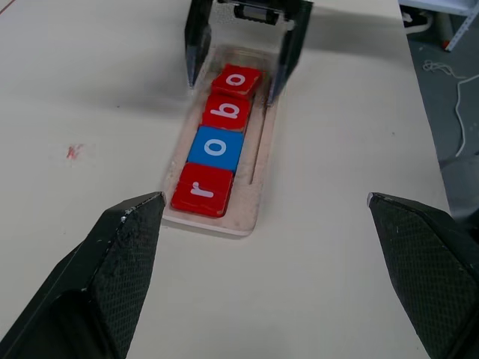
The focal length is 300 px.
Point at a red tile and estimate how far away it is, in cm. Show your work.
Location: (203, 187)
Edges: (177, 184), (228, 195)
Span in the image = √((228 − 177)² + (195 − 184)²) = 52 px
Actual span ≈ 3.1 cm
Distance from the camera = focal length × actual span / span in the image = 300 × 3.1 / 52 = 17.9 cm
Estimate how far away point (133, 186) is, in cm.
17.8
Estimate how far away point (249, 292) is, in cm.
15.4
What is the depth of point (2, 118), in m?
0.19
